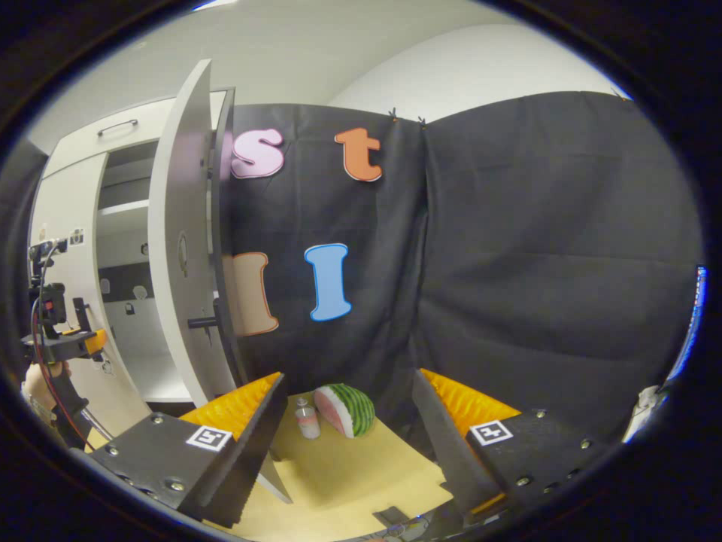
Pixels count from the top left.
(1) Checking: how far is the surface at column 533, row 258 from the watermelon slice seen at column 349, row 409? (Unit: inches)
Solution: about 25.3 in
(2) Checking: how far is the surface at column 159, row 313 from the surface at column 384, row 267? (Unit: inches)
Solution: about 26.4 in
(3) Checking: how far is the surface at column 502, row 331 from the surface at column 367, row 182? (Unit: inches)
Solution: about 25.0 in
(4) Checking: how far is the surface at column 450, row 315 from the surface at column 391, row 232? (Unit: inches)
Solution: about 13.5 in
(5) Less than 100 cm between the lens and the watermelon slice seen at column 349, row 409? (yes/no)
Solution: yes
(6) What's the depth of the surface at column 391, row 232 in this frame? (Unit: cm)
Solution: about 75.0 cm
